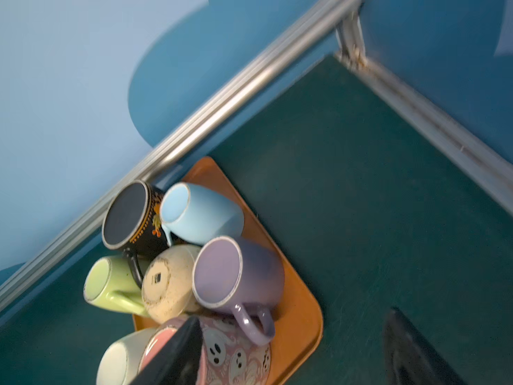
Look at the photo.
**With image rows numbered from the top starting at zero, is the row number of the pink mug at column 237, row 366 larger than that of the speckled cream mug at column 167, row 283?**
yes

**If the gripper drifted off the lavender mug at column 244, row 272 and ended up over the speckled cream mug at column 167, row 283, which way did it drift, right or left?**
left

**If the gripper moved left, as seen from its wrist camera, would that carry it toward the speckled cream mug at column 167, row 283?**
yes

